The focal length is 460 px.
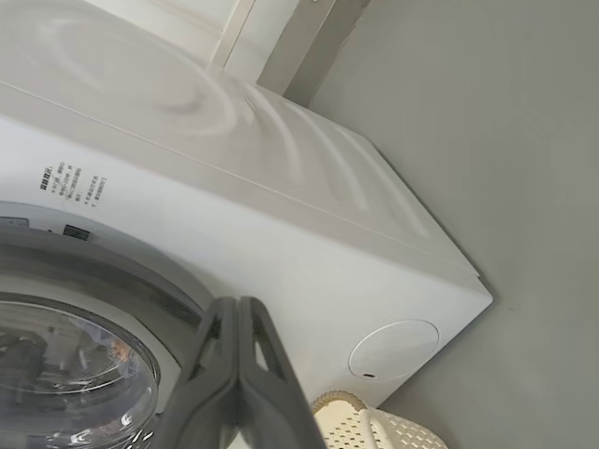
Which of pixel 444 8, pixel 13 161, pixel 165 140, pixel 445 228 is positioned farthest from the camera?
pixel 444 8

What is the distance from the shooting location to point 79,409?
50.3 cm

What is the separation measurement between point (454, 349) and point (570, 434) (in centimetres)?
14.1

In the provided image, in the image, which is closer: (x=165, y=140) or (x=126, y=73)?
(x=165, y=140)

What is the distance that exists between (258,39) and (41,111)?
832 millimetres

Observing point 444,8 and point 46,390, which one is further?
point 444,8

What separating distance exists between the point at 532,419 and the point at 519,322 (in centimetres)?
9.1

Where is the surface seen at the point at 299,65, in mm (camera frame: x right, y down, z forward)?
(-2, -336, 974)

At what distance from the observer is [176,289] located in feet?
1.131

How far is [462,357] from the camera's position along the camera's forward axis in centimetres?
52.1

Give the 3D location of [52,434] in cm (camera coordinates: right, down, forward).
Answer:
(-29.6, 25.6, 50.0)

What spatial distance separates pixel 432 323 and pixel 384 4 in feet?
2.242

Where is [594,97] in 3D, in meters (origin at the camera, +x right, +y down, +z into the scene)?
(0.287, -0.125, 0.490)

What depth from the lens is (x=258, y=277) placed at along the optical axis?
0.397m

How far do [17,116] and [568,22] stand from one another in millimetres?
568

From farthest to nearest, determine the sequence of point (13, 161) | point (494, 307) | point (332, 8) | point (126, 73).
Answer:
point (332, 8), point (494, 307), point (126, 73), point (13, 161)

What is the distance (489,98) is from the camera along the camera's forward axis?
611 mm

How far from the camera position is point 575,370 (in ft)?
1.390

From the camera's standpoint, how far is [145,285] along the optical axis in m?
0.322

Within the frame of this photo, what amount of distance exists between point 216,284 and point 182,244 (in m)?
0.053

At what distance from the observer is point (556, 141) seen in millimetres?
509

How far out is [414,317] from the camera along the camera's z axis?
0.465 meters

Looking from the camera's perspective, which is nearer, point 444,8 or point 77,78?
point 77,78
